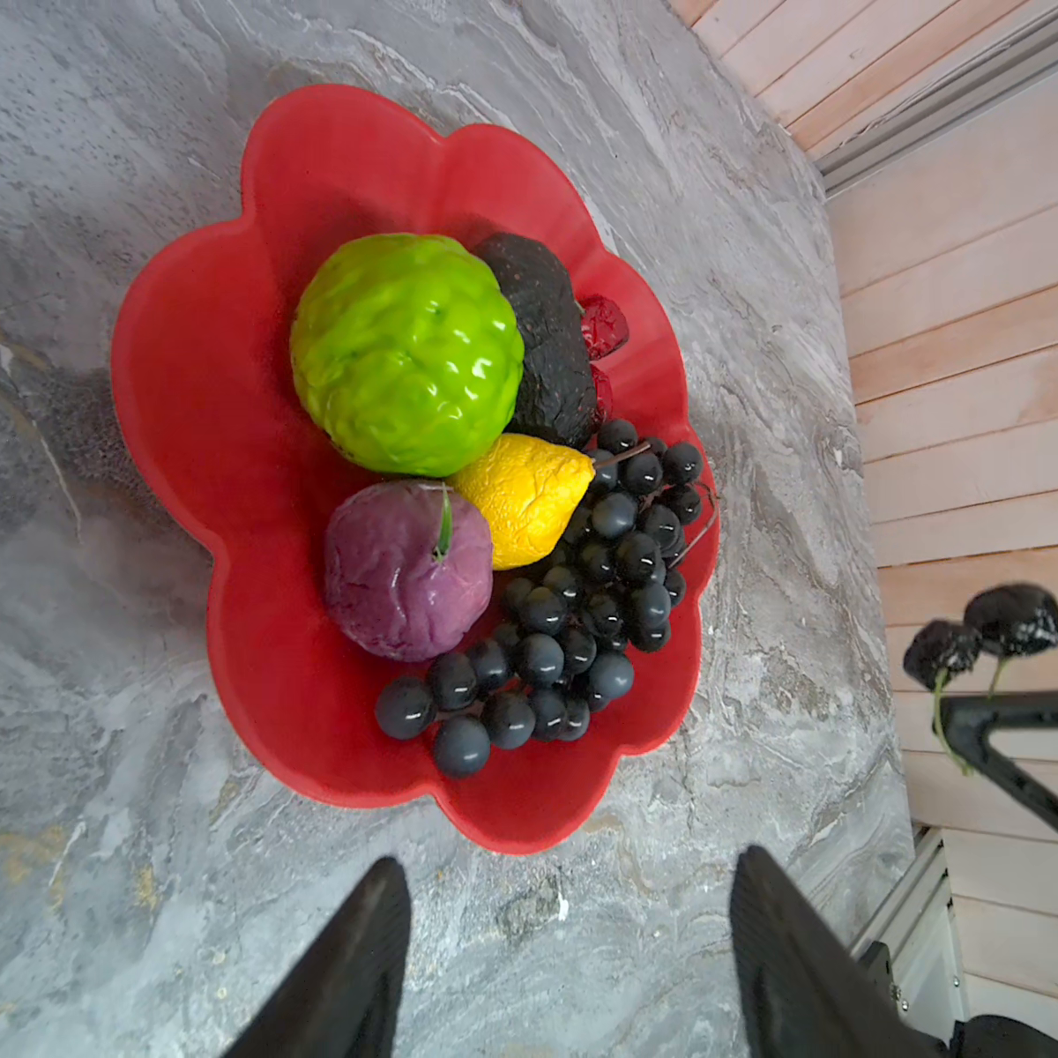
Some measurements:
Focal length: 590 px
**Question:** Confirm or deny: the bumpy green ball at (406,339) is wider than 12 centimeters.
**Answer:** No.

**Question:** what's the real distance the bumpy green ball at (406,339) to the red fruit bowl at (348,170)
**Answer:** Estimated: 7.3 centimeters.

